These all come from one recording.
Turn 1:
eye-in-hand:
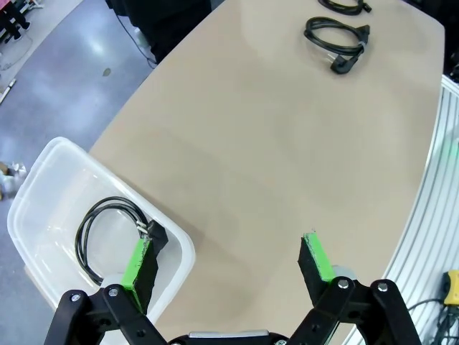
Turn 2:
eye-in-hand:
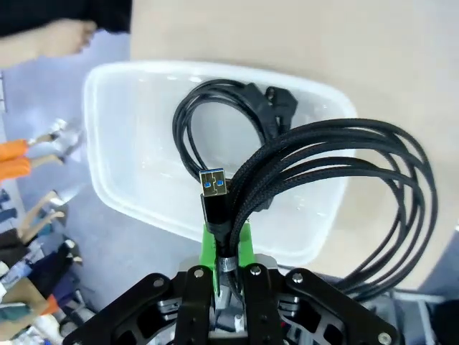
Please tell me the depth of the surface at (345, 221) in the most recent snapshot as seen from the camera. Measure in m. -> 0.379 m
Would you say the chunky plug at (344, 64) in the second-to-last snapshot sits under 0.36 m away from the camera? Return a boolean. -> false
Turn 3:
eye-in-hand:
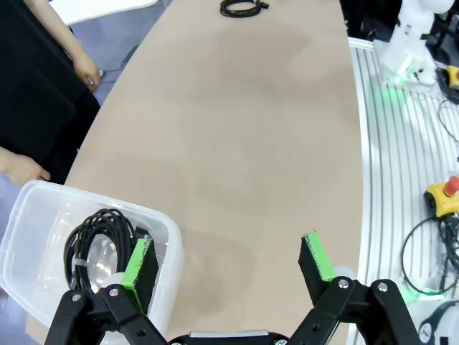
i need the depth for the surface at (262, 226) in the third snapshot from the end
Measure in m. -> 0.407 m
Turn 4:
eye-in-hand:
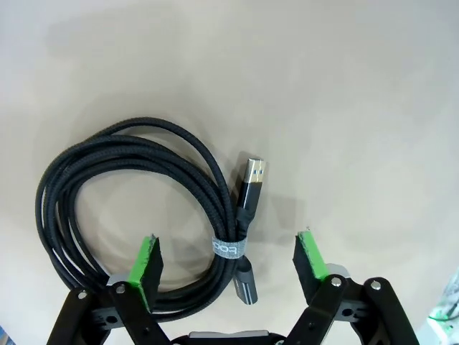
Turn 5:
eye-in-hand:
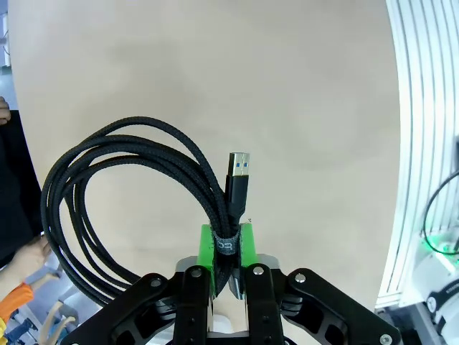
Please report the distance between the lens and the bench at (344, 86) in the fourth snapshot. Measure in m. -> 0.127 m
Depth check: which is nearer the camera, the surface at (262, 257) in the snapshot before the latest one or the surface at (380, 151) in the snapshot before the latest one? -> the surface at (380, 151) in the snapshot before the latest one
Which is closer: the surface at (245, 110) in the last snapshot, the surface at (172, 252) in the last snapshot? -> the surface at (245, 110) in the last snapshot
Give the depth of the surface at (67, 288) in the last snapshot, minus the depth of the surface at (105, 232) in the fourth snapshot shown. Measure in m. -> 1.786 m
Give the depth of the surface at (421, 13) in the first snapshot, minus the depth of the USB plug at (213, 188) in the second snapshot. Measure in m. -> 0.405 m
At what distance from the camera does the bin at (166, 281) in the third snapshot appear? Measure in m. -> 0.285 m
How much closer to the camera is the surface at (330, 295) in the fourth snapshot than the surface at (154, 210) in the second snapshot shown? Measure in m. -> 0.272 m
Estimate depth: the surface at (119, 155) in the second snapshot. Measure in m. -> 0.387 m
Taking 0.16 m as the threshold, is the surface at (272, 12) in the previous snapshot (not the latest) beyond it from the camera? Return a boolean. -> false
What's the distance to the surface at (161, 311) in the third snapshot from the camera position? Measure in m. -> 0.273 m
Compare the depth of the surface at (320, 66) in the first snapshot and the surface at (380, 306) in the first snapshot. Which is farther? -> the surface at (320, 66) in the first snapshot
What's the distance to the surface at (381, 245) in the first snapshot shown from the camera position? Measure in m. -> 0.370 m
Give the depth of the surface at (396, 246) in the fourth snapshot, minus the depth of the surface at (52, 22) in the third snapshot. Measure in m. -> -0.417 m
